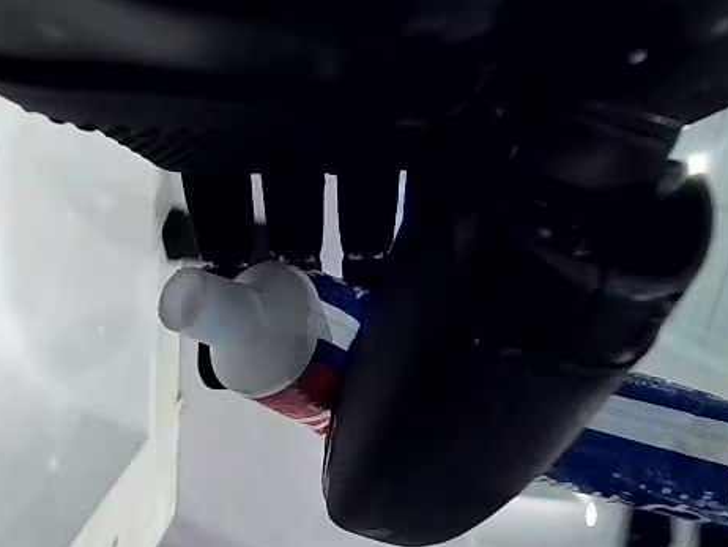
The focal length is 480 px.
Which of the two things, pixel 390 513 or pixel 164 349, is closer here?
pixel 390 513

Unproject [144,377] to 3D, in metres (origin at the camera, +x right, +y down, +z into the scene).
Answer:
(-0.268, 0.127, 0.576)

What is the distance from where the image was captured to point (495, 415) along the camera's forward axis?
2.64 inches

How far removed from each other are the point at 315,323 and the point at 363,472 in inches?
1.24

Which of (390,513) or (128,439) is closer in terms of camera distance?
(390,513)

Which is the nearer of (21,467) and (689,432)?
(689,432)

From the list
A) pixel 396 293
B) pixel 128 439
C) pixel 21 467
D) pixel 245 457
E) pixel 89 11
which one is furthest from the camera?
pixel 245 457

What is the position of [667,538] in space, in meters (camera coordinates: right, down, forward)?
(0.105, 0.091, 0.157)

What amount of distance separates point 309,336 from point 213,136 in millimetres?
45

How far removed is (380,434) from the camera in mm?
75

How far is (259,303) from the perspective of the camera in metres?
0.096

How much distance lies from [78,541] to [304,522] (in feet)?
1.124

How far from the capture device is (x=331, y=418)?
0.096m

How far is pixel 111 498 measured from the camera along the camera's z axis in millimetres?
496

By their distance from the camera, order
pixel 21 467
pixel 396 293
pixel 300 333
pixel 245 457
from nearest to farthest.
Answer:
pixel 396 293, pixel 300 333, pixel 21 467, pixel 245 457

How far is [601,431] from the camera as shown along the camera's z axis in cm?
10.3

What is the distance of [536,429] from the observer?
0.222 feet

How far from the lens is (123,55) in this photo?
0.167 ft

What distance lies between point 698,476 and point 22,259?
1.893 ft

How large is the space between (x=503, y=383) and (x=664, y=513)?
76 millimetres

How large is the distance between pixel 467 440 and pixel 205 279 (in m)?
0.058

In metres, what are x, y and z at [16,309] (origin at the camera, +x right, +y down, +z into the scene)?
(-0.358, 0.038, 0.496)

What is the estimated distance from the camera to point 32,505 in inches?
16.36
